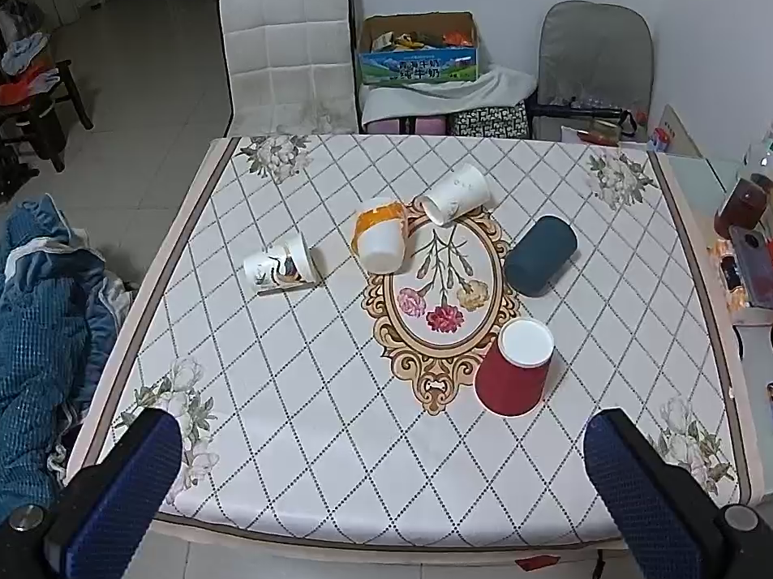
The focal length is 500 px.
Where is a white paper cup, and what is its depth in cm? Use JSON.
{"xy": [378, 244], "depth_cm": 69.0}
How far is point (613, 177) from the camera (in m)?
0.861
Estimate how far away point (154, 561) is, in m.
1.083
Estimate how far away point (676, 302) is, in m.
0.674
